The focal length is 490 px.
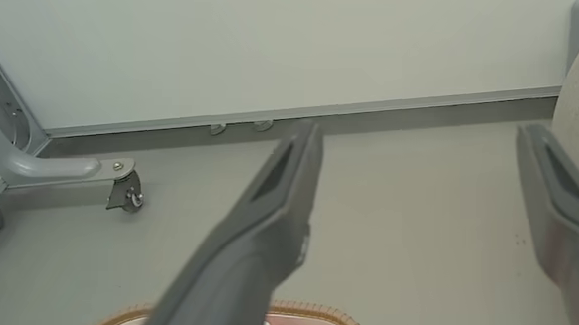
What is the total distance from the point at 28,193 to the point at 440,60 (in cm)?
72.2

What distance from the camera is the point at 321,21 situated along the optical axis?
2.413 ft

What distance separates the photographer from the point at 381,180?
0.779 m

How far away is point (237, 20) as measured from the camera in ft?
2.509

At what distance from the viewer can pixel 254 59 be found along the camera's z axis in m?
0.805

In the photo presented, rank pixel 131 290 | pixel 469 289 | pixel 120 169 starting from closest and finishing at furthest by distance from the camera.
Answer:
pixel 469 289 < pixel 131 290 < pixel 120 169

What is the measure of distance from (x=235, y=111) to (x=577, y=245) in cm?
83.0

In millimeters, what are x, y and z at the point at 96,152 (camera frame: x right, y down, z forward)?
(-364, -24, 1048)

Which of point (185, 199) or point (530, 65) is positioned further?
point (185, 199)

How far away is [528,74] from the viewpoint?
0.716 meters

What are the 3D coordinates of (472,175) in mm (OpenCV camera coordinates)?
(281, 24, 729)

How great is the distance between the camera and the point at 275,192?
3.69 inches

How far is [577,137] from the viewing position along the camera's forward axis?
39.3cm

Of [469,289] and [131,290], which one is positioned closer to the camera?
[469,289]

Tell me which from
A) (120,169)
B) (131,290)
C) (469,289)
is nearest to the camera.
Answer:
(469,289)

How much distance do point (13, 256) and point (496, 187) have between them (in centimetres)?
75.6

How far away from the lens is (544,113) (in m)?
0.778

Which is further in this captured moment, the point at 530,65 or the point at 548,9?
the point at 530,65

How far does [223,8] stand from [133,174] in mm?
309

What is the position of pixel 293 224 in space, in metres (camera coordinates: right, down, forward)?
(0.001, 0.011, 0.093)

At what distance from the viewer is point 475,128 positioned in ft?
2.648

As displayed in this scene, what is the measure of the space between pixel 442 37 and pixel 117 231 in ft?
1.946

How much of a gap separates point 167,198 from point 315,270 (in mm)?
321
